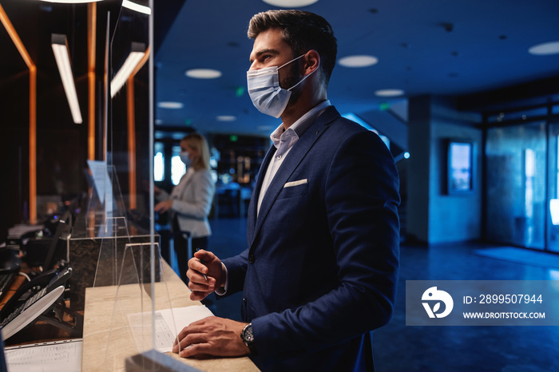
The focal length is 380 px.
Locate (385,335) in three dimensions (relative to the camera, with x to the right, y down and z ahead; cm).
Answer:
(95, 134, 342)

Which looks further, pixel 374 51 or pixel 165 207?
pixel 374 51

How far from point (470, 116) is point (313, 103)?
8.29 meters

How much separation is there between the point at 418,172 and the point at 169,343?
775cm

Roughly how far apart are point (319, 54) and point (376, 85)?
259 inches

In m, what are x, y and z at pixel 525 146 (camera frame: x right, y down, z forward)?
(4.77, -0.76, 7.40)

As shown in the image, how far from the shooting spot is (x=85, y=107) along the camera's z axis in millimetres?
5461

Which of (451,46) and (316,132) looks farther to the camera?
(451,46)

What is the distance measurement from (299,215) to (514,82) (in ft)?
24.4

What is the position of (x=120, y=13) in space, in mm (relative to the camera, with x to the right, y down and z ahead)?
(-501, -544, 1202)

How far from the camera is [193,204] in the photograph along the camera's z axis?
11.7 feet

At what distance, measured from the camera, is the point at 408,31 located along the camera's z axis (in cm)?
440

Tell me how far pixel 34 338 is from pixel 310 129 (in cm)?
121

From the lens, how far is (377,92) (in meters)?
7.90

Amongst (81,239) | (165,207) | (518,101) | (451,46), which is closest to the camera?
(81,239)

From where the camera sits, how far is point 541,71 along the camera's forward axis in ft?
20.0

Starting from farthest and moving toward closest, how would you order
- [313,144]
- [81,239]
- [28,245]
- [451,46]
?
[451,46]
[28,245]
[81,239]
[313,144]

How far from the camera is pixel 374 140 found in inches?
36.8

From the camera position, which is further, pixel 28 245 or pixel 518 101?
pixel 518 101

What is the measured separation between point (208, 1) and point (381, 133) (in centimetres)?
873

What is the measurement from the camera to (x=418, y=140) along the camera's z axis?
8.01 m

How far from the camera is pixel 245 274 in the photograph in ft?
4.21

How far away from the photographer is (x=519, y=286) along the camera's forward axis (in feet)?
16.0
